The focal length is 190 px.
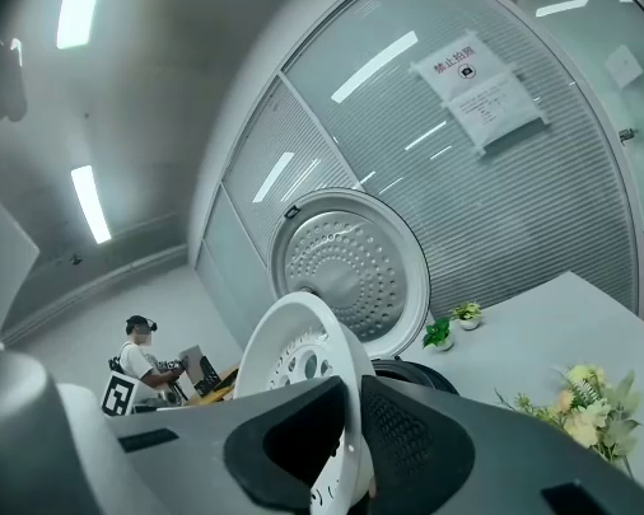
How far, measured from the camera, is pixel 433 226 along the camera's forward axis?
780 millimetres

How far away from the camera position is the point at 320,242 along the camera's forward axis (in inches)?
11.44

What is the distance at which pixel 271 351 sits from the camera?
206 mm

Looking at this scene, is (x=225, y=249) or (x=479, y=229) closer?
(x=479, y=229)

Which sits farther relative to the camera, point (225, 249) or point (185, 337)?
point (185, 337)

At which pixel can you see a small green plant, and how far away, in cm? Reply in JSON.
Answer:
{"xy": [439, 335], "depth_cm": 44.3}

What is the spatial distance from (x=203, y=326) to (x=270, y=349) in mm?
3597

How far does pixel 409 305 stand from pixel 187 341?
3.743m

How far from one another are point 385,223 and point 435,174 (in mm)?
710

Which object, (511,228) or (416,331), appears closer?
(416,331)

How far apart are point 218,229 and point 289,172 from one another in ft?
4.421

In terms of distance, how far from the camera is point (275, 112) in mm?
1149

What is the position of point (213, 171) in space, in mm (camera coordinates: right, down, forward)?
(-1112, -889, 1817)

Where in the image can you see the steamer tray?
[309,373]

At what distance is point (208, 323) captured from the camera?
305.2 centimetres

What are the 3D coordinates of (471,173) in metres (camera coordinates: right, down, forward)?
(0.587, -0.363, 0.618)

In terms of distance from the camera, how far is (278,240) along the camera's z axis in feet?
1.066

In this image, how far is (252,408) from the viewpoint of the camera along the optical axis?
0.208 feet

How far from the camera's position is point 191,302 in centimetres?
307.3
